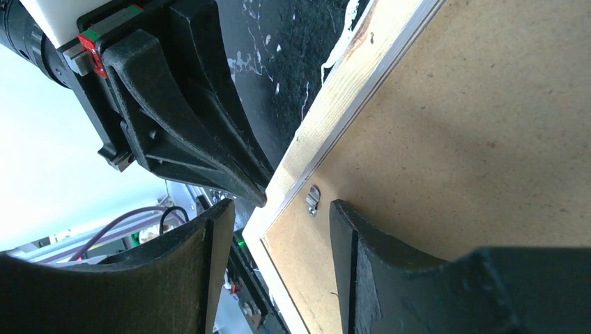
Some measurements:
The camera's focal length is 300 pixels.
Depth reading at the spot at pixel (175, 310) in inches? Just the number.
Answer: 2.9
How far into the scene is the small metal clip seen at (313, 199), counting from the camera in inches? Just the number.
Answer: 6.7
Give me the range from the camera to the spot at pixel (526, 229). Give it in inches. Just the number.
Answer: 3.3
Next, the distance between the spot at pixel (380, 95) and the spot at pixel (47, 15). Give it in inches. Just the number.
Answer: 5.0
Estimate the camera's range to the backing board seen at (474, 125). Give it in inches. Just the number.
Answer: 3.4
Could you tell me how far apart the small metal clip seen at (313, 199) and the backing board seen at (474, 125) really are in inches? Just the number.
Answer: 3.8
